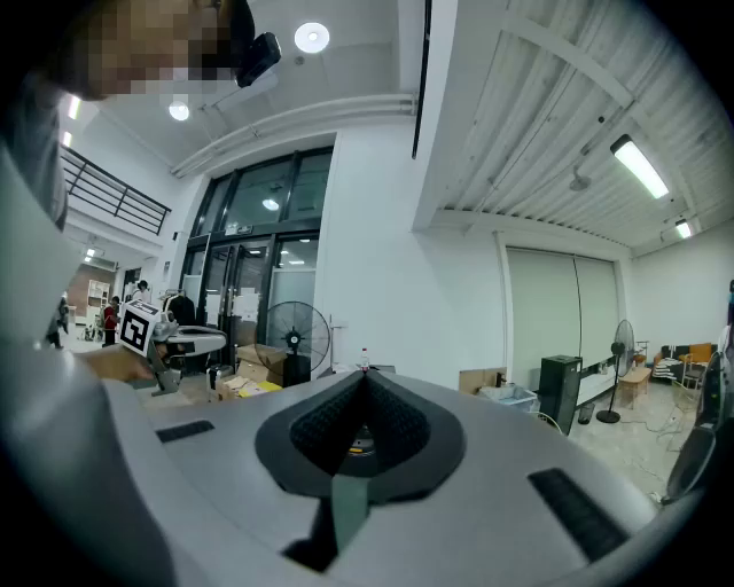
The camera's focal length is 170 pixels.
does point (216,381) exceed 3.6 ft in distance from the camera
Yes
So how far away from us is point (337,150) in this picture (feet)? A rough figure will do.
Approximately 8 ft
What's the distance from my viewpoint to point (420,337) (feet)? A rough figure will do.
Approximately 6 ft
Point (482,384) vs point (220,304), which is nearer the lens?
Point (482,384)
